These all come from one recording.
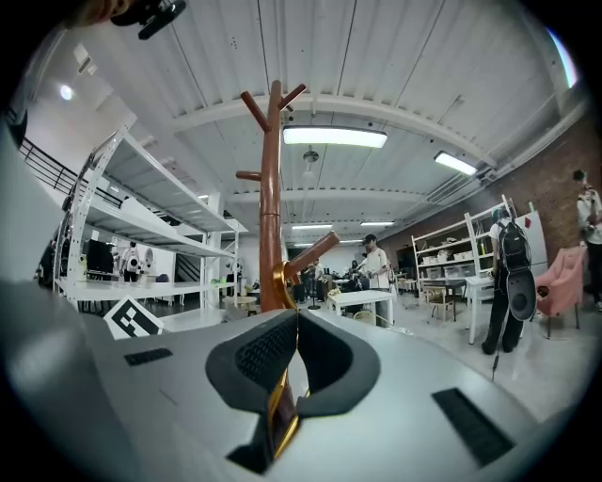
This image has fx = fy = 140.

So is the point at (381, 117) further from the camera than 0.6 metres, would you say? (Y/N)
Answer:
Y
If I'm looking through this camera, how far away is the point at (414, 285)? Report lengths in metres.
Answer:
~3.93 metres
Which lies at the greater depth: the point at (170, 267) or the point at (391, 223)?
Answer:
the point at (391, 223)
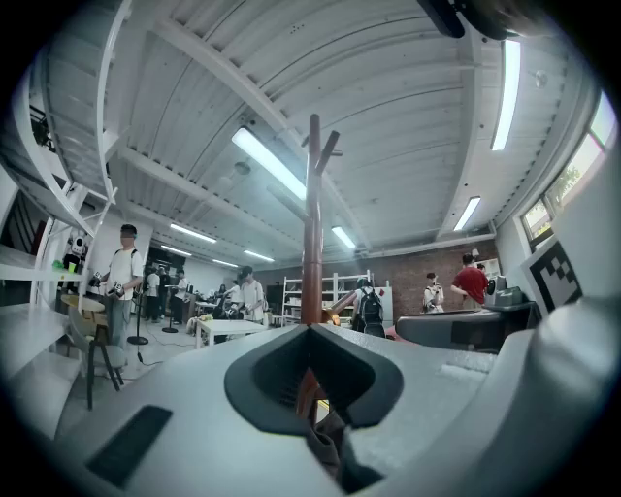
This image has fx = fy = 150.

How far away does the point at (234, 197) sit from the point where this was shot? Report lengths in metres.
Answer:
~2.58 metres
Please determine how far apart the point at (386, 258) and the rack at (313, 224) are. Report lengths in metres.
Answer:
~4.46 metres
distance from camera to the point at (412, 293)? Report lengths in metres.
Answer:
~3.45 metres
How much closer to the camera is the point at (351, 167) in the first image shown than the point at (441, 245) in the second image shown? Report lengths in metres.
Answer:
0.92 metres
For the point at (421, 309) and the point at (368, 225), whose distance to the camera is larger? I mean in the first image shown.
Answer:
the point at (368, 225)
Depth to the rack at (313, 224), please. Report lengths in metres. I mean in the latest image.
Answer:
~0.24 metres
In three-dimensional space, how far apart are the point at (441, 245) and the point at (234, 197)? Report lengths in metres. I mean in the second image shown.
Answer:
~5.30 metres
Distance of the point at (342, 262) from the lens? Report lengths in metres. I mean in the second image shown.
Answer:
~4.66 metres
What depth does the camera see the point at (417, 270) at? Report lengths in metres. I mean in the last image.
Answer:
~3.57 metres
